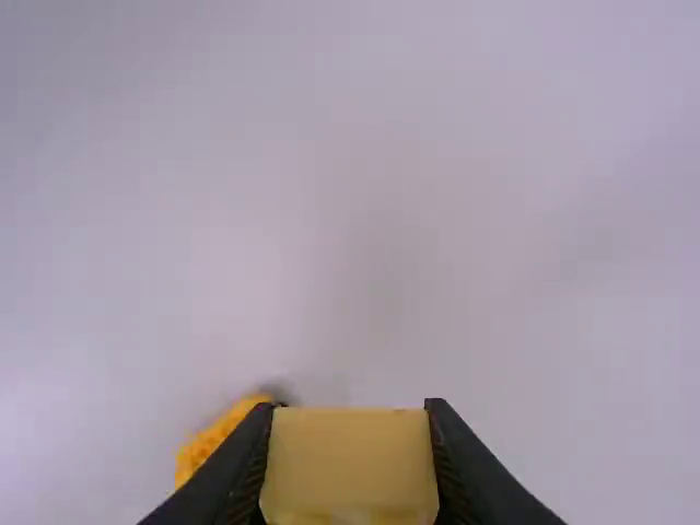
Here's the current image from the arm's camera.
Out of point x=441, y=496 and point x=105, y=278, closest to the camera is point x=441, y=496.
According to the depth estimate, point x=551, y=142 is 20.9 cm from the camera.
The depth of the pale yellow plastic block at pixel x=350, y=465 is 8.1 cm.
